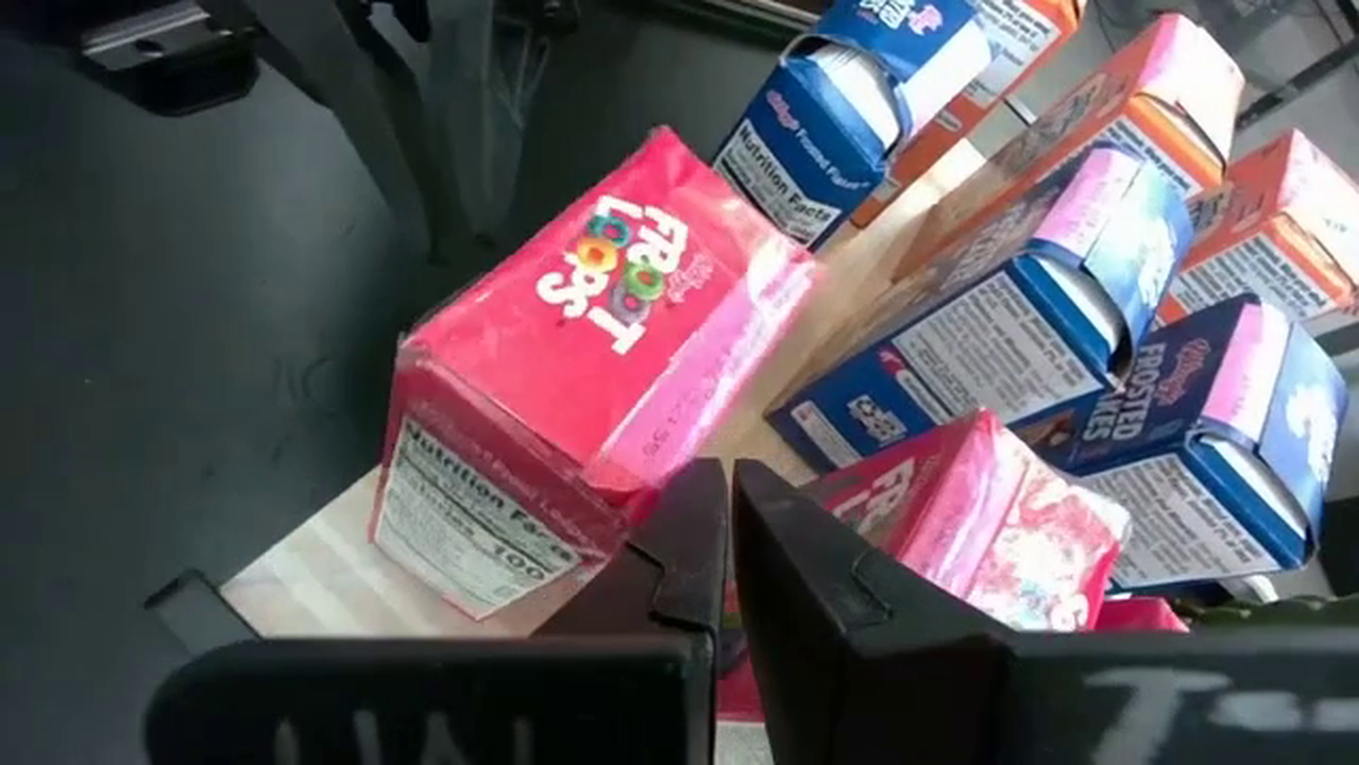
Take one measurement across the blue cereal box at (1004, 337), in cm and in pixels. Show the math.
Actual size: about 13.2 cm
Endpoints: (822, 468), (1184, 208)
Size in the image = sqrt((1184 - 822)^2 + (468 - 208)^2) = 446 px
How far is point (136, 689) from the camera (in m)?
0.274
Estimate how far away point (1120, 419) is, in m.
0.189
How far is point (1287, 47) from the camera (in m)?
3.141
